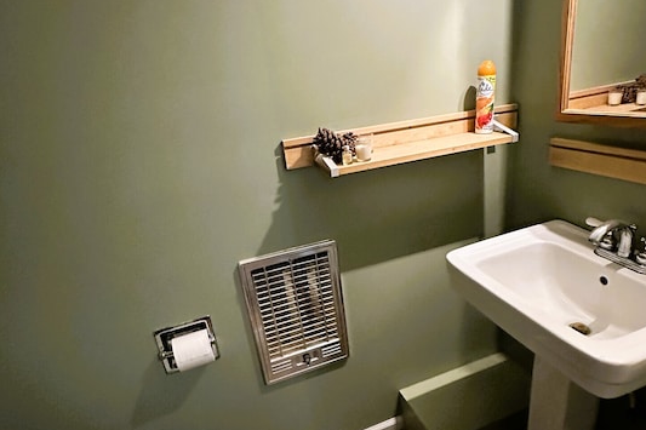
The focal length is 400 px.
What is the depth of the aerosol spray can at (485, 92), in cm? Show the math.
Opposite edges: (488, 59), (483, 134)
True size: about 23.1 cm
Apparent size = sqrt((488 - 483)^2 + (134 - 59)^2) = 75 px
Depth = focal length * true size / apparent size = 400 * 23.1 / 75 = 123.2 cm
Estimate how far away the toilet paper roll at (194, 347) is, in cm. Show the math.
Opposite edges: (174, 362), (216, 347)
True size: about 12.8 cm
Apparent size = sqrt((216 - 174)^2 + (362 - 347)^2) = 45 px
Depth = focal length * true size / apparent size = 400 * 12.8 / 45 = 113.8 cm
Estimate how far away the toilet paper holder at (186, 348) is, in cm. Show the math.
Opposite edges: (157, 355), (215, 337)
True size: about 17.9 cm
Apparent size = sqrt((215 - 157)^2 + (355 - 337)^2) = 61 px
Depth = focal length * true size / apparent size = 400 * 17.9 / 61 = 117.4 cm
